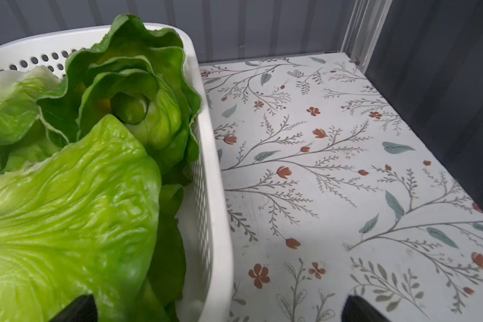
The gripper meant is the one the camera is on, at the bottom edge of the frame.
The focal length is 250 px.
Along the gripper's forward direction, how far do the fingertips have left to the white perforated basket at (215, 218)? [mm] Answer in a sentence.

Looking down the gripper's axis, the fingertips are behind the white perforated basket at (215, 218) by 46 mm.

